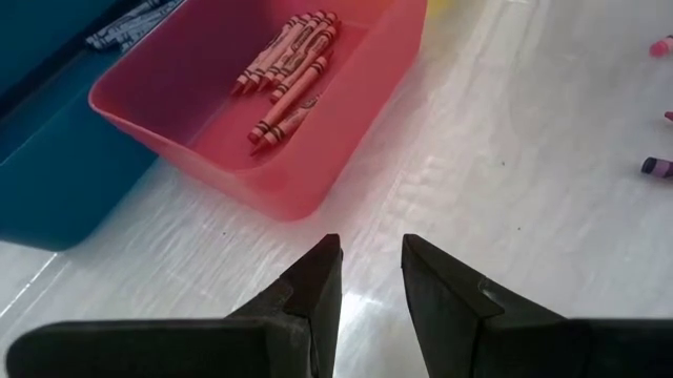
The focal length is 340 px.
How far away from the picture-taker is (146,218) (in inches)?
8.37

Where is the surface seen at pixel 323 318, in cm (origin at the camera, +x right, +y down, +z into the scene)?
(-0.3, 2.6, 7.0)

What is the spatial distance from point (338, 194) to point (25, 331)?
0.189 m

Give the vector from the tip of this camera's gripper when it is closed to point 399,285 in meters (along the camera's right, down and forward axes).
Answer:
(0.019, 0.026, 0.059)

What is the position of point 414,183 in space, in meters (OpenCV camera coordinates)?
(0.043, -0.006, 0.195)

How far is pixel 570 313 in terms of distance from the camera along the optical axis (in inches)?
5.91

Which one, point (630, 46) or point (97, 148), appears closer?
point (97, 148)

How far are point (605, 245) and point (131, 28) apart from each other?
402 millimetres

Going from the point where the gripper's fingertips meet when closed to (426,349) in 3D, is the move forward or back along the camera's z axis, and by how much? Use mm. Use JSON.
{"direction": "back", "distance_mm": 24}

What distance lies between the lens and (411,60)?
23.9cm

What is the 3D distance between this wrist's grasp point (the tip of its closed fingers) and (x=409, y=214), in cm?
8.1

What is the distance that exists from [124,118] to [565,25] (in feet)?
0.967

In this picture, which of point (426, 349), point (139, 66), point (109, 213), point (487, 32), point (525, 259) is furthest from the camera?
point (487, 32)

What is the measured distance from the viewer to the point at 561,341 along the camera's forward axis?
40 millimetres

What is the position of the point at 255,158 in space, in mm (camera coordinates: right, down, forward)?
(-54, -23, 220)

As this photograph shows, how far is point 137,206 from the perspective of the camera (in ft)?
0.717

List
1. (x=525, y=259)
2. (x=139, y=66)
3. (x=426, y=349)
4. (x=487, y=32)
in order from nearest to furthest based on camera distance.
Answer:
(x=426, y=349) → (x=525, y=259) → (x=139, y=66) → (x=487, y=32)

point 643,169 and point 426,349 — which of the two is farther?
point 643,169

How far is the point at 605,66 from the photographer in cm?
21.5

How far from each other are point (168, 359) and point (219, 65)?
0.792 feet

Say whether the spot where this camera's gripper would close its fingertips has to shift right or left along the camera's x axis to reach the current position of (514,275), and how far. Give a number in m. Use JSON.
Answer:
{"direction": "right", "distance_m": 0.074}

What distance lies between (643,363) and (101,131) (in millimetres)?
229

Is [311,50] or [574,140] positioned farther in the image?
[311,50]

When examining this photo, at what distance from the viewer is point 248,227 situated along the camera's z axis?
198 millimetres

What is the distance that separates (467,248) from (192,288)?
147 mm

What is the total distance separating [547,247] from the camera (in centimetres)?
16.5

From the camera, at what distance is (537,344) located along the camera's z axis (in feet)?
0.143
